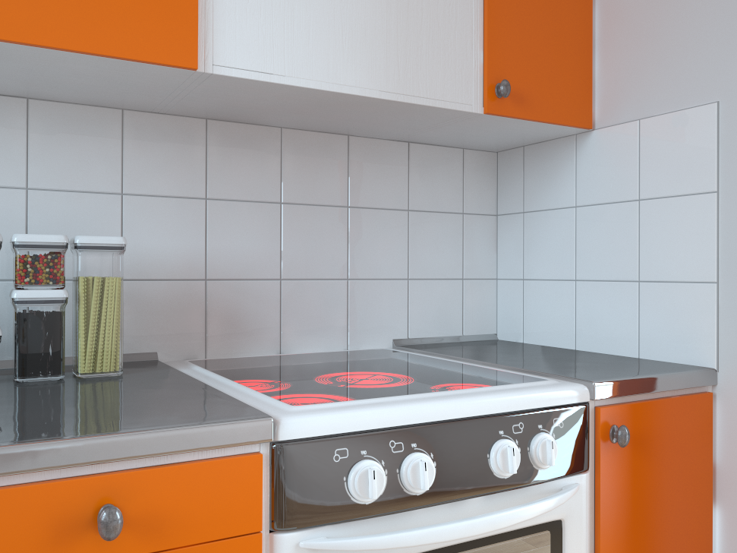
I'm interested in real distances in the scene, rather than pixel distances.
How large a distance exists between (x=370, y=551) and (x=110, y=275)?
676 mm

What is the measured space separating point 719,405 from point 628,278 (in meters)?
0.34

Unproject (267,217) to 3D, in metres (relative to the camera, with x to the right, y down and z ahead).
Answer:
(-0.24, -0.14, 1.62)

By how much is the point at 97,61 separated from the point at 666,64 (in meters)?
1.19

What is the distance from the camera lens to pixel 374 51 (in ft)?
4.47

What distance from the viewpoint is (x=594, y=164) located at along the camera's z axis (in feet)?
5.49

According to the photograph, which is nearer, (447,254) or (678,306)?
(678,306)

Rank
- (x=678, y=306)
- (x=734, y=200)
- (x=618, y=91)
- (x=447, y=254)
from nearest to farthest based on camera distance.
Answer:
(x=734, y=200) < (x=678, y=306) < (x=618, y=91) < (x=447, y=254)

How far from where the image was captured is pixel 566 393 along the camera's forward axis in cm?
119

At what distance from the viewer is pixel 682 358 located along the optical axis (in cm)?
147

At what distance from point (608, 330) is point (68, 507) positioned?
127cm

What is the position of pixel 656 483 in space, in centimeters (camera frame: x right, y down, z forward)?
(55, 40, 131)

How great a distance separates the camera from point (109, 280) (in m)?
1.23

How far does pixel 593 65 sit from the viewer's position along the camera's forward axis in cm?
168

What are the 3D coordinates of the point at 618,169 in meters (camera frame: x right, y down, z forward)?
(0.59, -0.25, 1.61)

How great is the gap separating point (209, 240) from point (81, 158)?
324 mm

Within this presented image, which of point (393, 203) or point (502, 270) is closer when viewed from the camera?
point (393, 203)

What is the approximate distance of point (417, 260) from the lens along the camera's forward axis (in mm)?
1842

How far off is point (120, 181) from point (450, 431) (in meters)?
0.89

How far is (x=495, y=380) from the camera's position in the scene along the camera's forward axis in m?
1.24

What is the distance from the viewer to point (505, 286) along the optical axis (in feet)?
6.40

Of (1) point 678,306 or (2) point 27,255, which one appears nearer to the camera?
(2) point 27,255

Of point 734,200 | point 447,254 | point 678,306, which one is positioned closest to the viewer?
point 734,200
